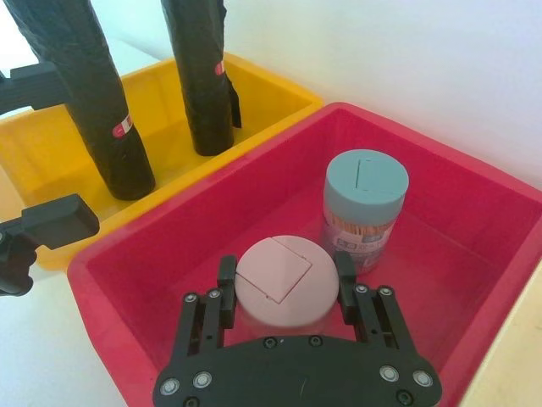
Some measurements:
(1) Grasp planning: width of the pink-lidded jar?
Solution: ~1.9 inches.
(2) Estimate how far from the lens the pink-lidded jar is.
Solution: ~6.1 inches.
